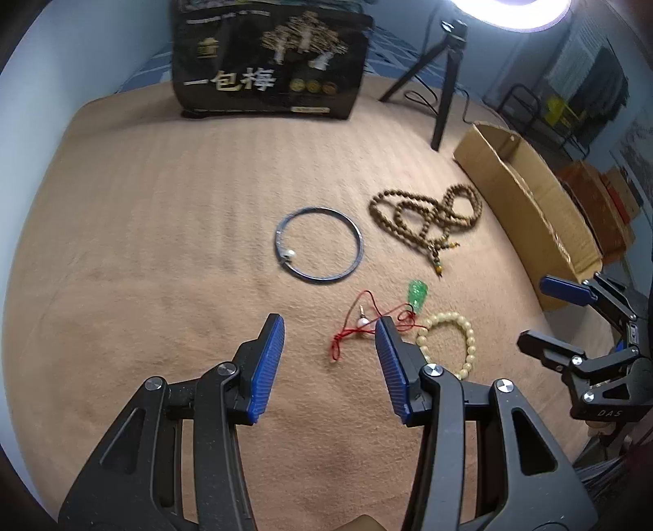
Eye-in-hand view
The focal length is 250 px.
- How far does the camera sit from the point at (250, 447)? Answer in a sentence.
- Relative to the camera, the point at (250, 447) sits at a depth of 0.122 m.
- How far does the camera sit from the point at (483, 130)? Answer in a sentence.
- Relative to the camera, the point at (483, 130) sits at a depth of 0.274 m.
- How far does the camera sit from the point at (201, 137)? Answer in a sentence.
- Relative to the camera, the point at (201, 137) sits at a depth of 0.237 m.
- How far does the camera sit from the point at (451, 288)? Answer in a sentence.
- Relative to the camera, the point at (451, 288) sits at a depth of 0.203 m.
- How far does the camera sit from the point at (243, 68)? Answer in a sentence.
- Relative to the camera, the point at (243, 68) sits at a depth of 0.218 m.
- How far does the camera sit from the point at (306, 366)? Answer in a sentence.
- Relative to the camera, the point at (306, 366) sits at a depth of 0.156 m.
